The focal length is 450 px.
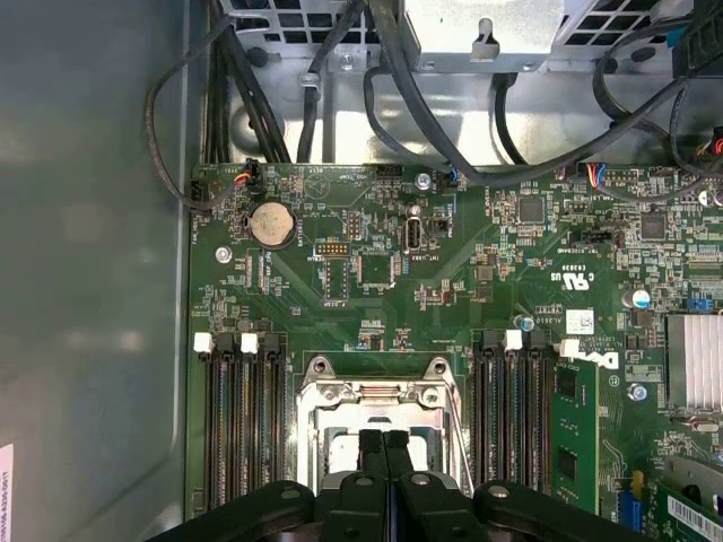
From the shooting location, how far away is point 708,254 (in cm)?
21.1

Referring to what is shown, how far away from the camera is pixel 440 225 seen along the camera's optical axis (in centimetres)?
20.7

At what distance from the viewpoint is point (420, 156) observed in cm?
22.4

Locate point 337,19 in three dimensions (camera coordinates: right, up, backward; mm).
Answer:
(-10, 117, -204)

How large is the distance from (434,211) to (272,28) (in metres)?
0.116

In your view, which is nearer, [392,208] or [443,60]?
[443,60]

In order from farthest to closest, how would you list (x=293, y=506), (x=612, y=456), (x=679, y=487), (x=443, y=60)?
(x=612, y=456)
(x=679, y=487)
(x=443, y=60)
(x=293, y=506)

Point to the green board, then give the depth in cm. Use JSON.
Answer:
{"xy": [339, 225], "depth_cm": 21.3}

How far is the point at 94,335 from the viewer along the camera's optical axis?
14.3cm

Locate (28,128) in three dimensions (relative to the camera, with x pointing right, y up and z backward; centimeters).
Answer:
(-8.3, 3.7, -11.2)

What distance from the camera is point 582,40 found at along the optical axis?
21.7 cm

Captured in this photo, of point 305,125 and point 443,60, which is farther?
point 305,125

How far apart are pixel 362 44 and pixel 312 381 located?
16.7 cm

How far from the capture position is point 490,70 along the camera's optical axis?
14.3cm

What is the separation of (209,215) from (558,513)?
0.182m

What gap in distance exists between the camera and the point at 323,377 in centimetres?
20.7

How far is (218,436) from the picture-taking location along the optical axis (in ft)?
0.678

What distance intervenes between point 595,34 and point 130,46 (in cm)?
20.5

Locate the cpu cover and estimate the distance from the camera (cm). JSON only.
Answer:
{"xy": [373, 394], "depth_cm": 20.3}
